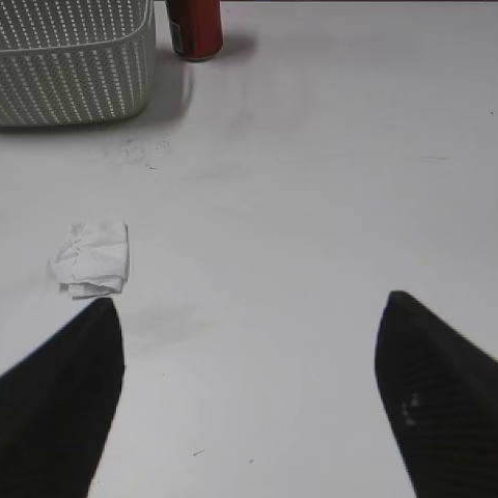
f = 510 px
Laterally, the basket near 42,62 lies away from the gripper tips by 0.163 m left.
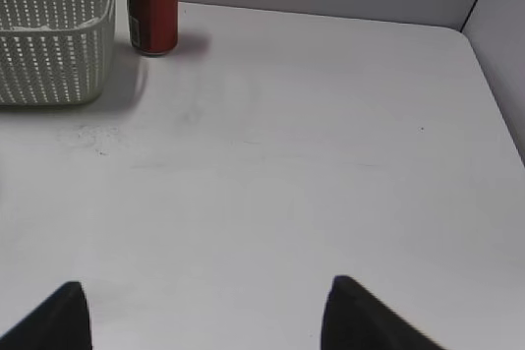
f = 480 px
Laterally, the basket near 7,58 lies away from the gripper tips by 0.169 m left.
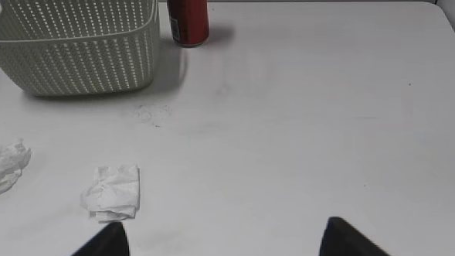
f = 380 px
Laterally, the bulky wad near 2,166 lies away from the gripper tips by 0.230 m left.
